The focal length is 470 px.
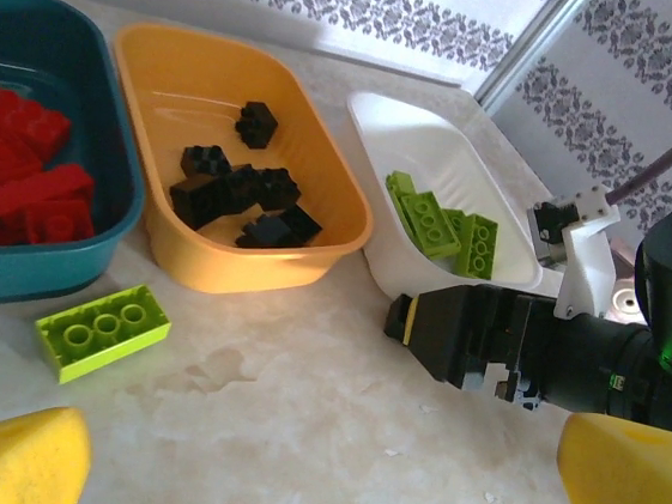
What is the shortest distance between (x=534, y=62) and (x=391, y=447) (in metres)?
0.749

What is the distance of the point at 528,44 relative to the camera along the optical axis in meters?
0.809

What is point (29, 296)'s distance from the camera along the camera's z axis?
0.838 feet

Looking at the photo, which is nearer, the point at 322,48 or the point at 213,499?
the point at 213,499

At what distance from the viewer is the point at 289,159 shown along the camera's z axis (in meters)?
0.438

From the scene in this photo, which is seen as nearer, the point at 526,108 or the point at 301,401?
the point at 301,401

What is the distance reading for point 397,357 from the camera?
37.3cm

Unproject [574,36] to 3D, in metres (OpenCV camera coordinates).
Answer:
(0.384, -0.347, 0.773)

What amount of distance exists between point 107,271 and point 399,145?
0.363 metres

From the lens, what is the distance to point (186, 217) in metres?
0.335

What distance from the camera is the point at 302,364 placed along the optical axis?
0.327m

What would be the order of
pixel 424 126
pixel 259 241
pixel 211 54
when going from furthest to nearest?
pixel 424 126
pixel 211 54
pixel 259 241

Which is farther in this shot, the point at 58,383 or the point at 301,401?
the point at 301,401

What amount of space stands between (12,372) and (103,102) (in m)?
0.188

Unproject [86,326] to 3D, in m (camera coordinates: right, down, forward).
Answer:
(-0.142, 0.042, 0.261)

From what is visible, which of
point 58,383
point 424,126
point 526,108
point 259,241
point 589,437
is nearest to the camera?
point 589,437

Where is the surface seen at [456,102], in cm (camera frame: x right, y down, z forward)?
(19.8, -24.5, 78.4)

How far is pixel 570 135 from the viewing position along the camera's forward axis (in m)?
0.782

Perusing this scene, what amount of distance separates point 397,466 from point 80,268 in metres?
0.232

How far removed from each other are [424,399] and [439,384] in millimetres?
23

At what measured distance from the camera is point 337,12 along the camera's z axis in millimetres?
642

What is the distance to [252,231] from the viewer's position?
33.7 cm

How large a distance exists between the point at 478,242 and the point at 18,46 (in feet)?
1.394
